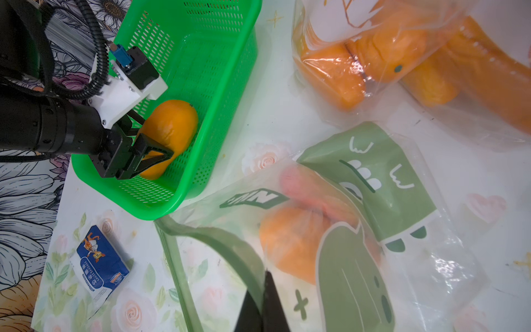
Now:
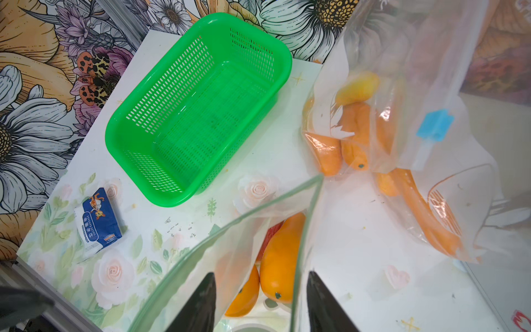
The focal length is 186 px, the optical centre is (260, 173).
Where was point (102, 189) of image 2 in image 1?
[95, 227]
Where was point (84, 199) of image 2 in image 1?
[78, 245]
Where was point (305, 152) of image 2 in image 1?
[310, 98]
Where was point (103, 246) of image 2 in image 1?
[112, 290]
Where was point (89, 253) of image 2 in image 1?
[99, 302]
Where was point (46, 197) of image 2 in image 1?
[46, 256]
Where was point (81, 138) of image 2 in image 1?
[64, 182]
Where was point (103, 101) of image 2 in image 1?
hidden
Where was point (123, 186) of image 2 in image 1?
[116, 216]
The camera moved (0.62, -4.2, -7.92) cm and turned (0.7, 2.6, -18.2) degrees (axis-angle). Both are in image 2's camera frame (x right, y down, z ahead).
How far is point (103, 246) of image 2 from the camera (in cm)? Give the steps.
In image 1: (112, 290)
Lens distortion: small, but non-square pixels can throw off triangulation
Depth: about 40.2 cm
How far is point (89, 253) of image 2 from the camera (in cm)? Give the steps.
In image 1: (99, 302)
Lens distortion: small, but non-square pixels can throw off triangulation
Depth: about 39.8 cm
